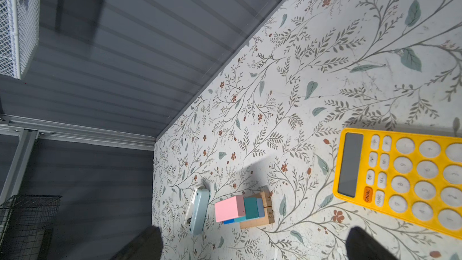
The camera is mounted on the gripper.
If the arms must not cross, with one working from the image's left and the other from its right, which object goes to the left arm, the yellow calculator or the pink block near (229, 208)?
the pink block
Towing the yellow calculator and the pink block near (229, 208) away from the lens together, is the pink block near (229, 208) the trailing one?
no
When passing the pink block near (229, 208) over to the yellow calculator, does the object travel rightward in the photo?
yes
Would the yellow calculator need a longer hook than the pink block near (229, 208) to pull it in to the camera?
no
